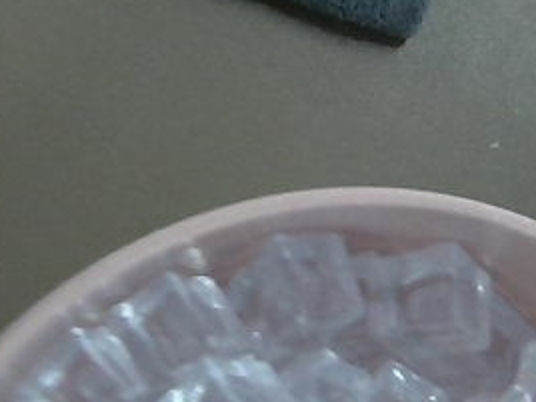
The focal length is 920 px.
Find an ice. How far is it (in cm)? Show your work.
Position in the image: (297, 297)
Endpoints: (238, 309), (352, 273)
Span in the image = sqrt((352 - 238)**2 + (309 - 273)**2) = 120 px
True span ~ 2.8 cm
Distance from the camera = focal length * true span / span in the image = 920 * 2.8 / 120 = 21.5 cm
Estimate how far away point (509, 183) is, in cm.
29.7
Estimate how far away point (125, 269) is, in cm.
19.7
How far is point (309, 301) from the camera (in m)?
0.22
